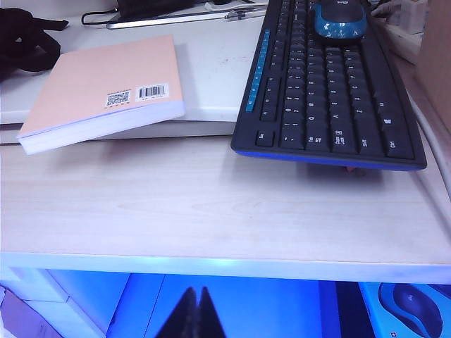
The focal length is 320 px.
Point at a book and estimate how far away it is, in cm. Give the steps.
Location: (105, 88)
Endpoints: (32, 108), (177, 71)
Size in pixels = sqrt((177 - 32)**2 + (108 - 71)**2) = 150 px
Physical size ~ 16.0 cm
Distance = focal length * physical size / size in pixels = 320 * 16.0 / 150 = 34.1 cm
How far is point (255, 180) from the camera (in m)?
0.316
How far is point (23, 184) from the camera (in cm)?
36.6
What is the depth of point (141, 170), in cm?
35.5
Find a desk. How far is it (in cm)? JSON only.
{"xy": [212, 203], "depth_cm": 30.0}
